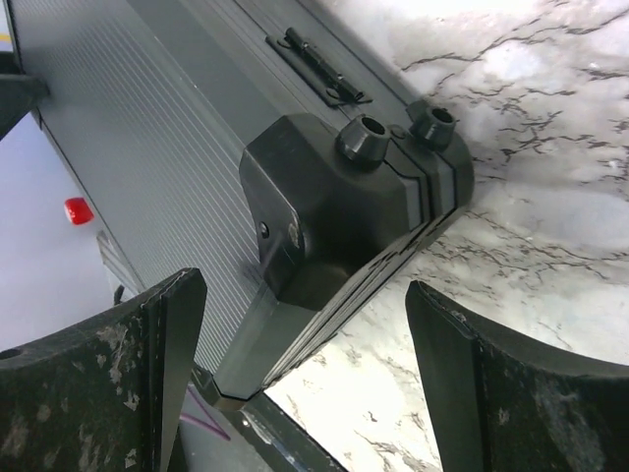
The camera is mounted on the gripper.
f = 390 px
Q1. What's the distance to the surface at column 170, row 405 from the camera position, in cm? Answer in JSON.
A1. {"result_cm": 11.2}

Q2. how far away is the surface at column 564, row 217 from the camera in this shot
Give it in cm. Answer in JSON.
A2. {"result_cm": 15.4}

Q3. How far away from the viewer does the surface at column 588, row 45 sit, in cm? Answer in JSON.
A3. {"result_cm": 13.1}

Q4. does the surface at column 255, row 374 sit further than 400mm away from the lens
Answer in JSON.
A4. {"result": false}

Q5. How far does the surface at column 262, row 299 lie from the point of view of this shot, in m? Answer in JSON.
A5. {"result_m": 0.148}

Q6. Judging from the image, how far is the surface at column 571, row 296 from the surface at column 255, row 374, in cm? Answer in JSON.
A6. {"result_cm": 15.1}

